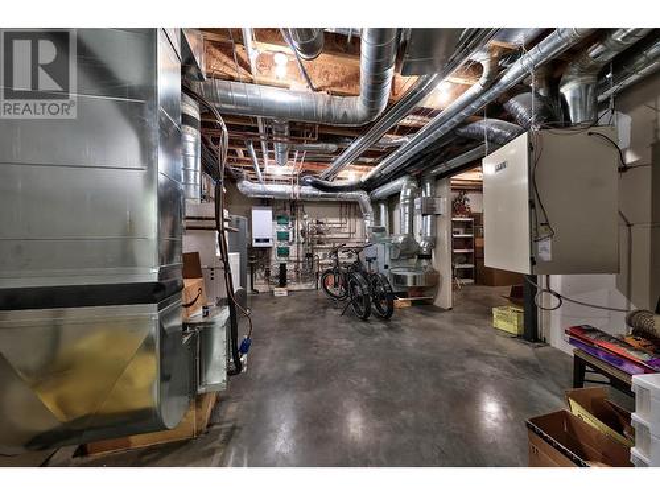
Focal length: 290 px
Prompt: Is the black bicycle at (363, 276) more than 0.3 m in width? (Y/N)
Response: Y

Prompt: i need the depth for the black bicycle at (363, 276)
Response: 363.8 cm

